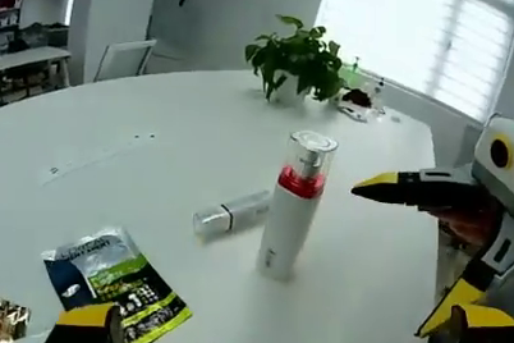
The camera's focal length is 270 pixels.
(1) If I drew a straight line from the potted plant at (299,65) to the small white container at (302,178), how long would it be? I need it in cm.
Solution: 73.6 centimetres
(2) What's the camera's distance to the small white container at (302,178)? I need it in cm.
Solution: 23.9 centimetres
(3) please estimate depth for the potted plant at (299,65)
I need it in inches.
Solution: 33.6 inches
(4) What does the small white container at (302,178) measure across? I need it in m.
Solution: 0.042 metres
